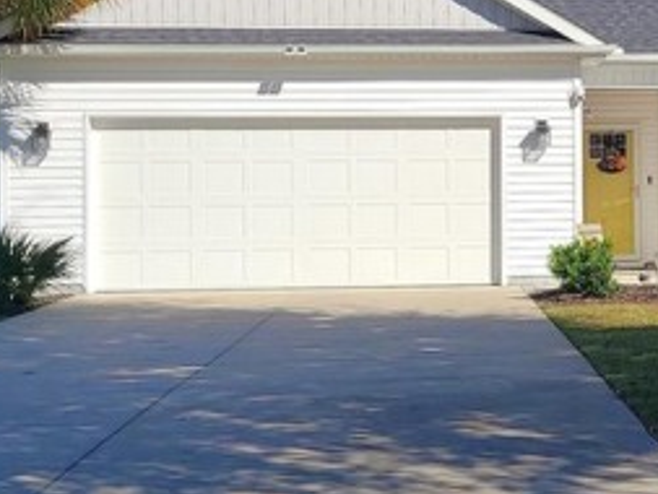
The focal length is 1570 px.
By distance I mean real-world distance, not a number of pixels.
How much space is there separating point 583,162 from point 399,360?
31.9 feet

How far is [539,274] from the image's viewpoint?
62.6ft

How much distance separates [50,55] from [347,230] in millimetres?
4003

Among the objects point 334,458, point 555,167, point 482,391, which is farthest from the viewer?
point 555,167

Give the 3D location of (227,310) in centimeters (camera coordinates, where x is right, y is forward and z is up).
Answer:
(-103, 1698, -67)

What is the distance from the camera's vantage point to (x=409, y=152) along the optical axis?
19333mm

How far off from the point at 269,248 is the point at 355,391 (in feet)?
29.2

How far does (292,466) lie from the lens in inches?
316

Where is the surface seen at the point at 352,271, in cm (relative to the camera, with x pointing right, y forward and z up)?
(30, 1944, -30)

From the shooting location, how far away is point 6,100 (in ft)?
64.0

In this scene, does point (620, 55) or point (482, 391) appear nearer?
point (482, 391)

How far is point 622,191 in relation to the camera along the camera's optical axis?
72.5 feet

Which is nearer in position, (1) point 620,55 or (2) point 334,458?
(2) point 334,458

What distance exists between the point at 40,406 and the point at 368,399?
205cm

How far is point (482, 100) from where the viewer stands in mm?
19027

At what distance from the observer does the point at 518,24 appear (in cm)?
1906

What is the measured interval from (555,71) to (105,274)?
5.95m

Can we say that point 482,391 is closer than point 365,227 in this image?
Yes

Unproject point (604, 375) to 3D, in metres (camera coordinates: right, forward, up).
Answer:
(1.93, 10.97, -0.92)

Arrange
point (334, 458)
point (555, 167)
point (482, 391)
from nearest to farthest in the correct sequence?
point (334, 458)
point (482, 391)
point (555, 167)

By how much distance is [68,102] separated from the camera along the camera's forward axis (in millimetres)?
19386

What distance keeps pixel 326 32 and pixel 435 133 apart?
1.80 m

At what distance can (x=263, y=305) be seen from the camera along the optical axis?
17.5m
